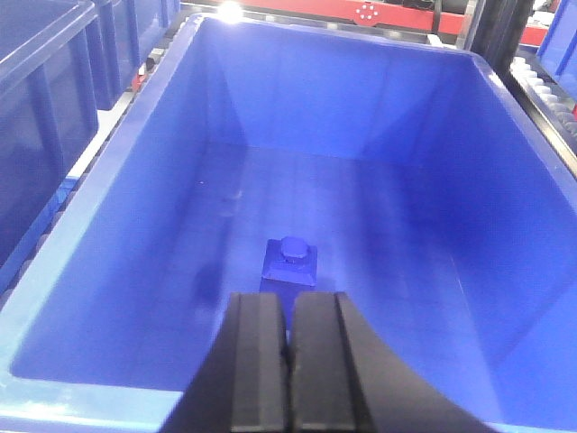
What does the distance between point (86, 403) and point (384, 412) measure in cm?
16.2

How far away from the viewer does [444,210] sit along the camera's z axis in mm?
549

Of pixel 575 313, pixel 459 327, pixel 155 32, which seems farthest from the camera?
pixel 155 32

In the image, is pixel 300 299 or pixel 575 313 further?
pixel 575 313

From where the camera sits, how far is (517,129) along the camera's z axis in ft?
1.370

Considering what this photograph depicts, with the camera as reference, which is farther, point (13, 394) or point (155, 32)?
point (155, 32)

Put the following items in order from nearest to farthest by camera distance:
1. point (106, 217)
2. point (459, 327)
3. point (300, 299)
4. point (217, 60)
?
point (300, 299), point (106, 217), point (459, 327), point (217, 60)

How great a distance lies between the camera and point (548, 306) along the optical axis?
13.52 inches

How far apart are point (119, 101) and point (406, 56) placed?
0.417 meters

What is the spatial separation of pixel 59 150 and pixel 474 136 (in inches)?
18.05

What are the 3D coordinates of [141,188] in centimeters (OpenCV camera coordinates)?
(-11.5, -0.9, 34.9)

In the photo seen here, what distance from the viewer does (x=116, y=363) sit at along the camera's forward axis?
0.327 m

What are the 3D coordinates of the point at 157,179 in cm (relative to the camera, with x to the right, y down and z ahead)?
(-11.5, -1.8, 39.0)

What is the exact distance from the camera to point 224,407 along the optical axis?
0.072m

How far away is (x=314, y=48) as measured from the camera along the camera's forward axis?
0.551 meters

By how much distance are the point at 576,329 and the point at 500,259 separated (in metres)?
0.108

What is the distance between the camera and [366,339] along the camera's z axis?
0.090 meters

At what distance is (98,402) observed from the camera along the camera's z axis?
0.613 feet

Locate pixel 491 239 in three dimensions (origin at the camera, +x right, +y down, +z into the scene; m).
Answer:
(0.196, 0.038, 0.433)

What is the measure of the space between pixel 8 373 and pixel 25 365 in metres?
0.014

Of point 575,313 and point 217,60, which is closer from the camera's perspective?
point 575,313

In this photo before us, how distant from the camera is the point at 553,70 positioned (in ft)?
2.861

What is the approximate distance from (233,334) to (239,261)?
375 millimetres
